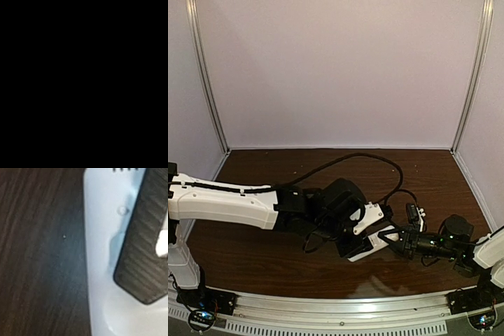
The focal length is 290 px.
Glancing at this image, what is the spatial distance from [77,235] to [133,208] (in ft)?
0.53

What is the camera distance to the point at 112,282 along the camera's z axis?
0.315ft

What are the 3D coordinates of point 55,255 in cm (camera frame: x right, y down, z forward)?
(-2.4, 0.3, 24.6)

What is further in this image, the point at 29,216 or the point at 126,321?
the point at 29,216

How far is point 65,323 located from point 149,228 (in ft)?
0.55

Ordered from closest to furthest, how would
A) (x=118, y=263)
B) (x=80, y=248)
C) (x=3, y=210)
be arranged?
(x=118, y=263) < (x=80, y=248) < (x=3, y=210)

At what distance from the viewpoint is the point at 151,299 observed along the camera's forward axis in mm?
87

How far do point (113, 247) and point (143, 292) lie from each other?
0.71 inches

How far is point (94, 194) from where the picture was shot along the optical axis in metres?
0.10

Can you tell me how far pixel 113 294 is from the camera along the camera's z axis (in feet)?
0.32

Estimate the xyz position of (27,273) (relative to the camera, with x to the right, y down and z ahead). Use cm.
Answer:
(-4.9, 1.8, 24.8)

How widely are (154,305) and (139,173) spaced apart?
1.74 inches

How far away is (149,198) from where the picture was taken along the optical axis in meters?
0.08

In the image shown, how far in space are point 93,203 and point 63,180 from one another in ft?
0.54

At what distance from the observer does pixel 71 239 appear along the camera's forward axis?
246 millimetres

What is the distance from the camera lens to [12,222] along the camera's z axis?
259 mm

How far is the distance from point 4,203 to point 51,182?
0.05 meters

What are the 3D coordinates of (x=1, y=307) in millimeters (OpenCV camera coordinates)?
(-73, 49, 248)

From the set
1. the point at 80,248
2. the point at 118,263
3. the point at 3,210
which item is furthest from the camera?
the point at 3,210

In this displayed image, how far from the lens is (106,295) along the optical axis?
9.7 cm

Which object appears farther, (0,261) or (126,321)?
(0,261)

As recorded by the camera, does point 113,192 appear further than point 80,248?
No

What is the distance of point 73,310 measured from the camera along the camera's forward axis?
0.23 meters
